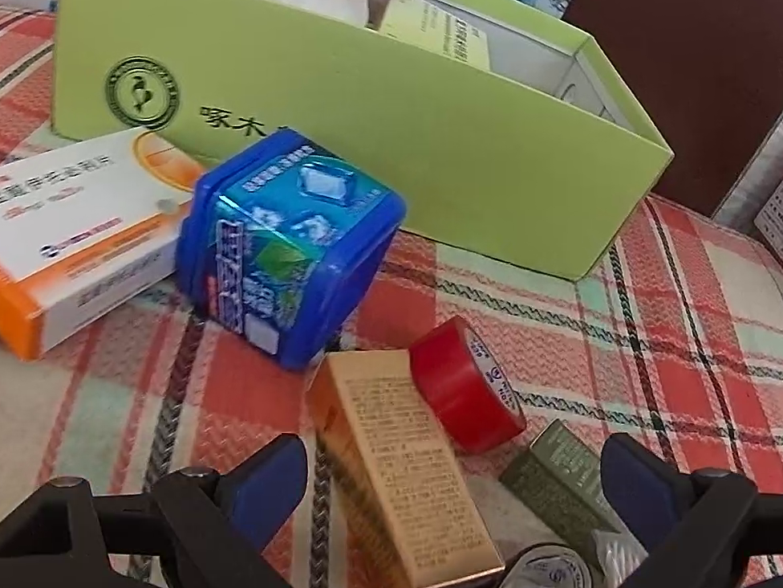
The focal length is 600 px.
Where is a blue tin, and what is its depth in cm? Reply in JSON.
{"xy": [283, 247], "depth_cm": 16.7}
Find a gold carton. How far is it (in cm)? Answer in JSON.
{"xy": [404, 475], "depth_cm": 16.4}
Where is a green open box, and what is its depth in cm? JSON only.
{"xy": [333, 130], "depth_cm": 23.6}
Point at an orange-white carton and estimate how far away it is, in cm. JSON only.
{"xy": [52, 237], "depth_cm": 14.9}
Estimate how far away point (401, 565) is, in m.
0.146
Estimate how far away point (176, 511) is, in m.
0.082
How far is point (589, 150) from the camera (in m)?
0.249
